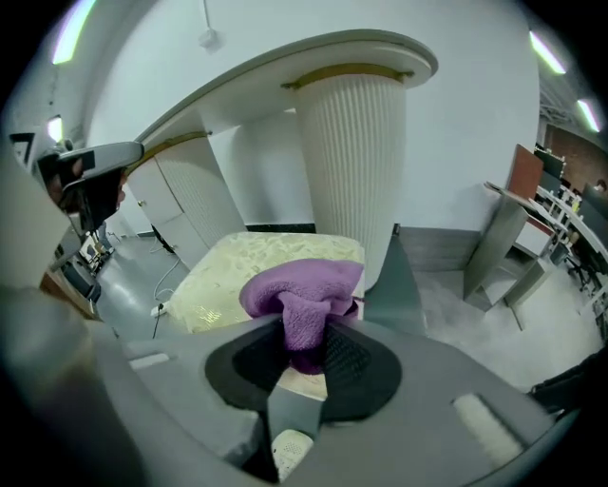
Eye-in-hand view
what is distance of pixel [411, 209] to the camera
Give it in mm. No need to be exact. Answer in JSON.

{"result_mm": 720}

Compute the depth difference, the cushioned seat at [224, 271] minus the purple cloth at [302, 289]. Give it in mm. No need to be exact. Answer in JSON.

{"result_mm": 143}

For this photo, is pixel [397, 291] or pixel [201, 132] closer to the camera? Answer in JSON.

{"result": "pixel [201, 132]"}

